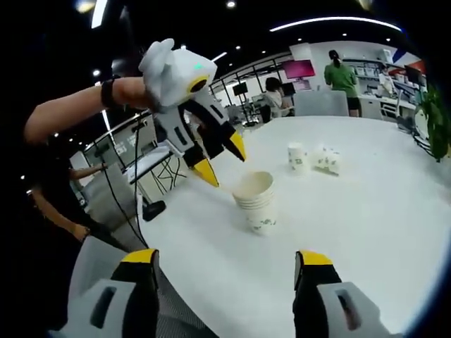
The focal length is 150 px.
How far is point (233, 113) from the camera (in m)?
5.046
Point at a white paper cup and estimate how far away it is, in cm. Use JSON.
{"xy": [251, 196], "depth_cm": 21.0}
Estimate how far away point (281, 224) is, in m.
0.271
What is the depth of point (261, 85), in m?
4.436
